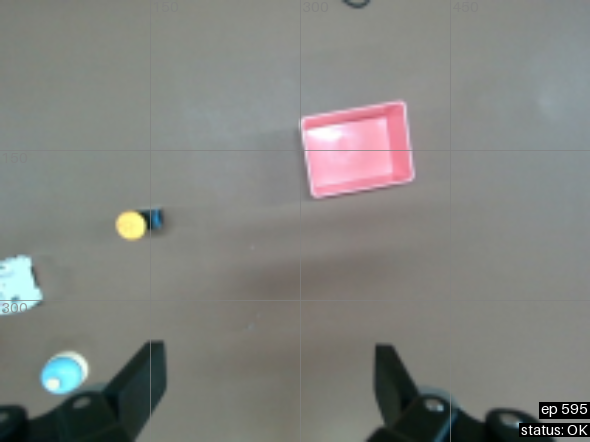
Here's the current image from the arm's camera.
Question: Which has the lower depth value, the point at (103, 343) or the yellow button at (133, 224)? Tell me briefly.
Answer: The yellow button at (133, 224) is in front.

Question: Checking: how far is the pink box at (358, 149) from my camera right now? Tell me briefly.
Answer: 55.0 cm.

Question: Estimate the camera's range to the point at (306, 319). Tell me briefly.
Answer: Maybe 59.6 cm.

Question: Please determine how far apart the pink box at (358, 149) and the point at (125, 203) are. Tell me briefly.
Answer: About 37.0 cm, straight-line.

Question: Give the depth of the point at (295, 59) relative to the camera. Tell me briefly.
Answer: 52.7 cm.

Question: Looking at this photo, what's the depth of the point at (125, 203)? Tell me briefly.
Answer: Looks like 55.4 cm.

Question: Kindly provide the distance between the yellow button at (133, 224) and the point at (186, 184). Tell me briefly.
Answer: 10.6 cm or so.

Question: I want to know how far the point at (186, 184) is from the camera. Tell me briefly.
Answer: Estimated at 55.2 cm.

